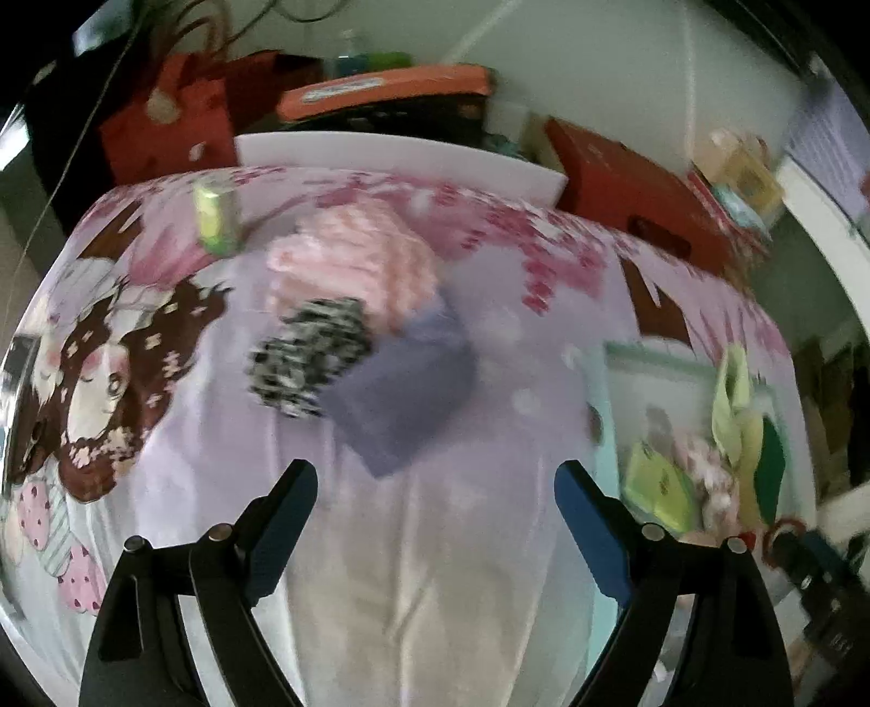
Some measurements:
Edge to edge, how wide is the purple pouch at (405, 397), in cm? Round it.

Around 9 centimeters across.

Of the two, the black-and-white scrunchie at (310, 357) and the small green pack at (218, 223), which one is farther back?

I'd go with the small green pack.

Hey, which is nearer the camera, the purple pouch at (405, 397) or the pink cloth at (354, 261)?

The purple pouch is nearer.

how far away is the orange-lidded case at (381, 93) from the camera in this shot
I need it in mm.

Somewhere near 256 millimeters.

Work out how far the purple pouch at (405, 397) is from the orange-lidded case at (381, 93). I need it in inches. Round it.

13 inches or so.

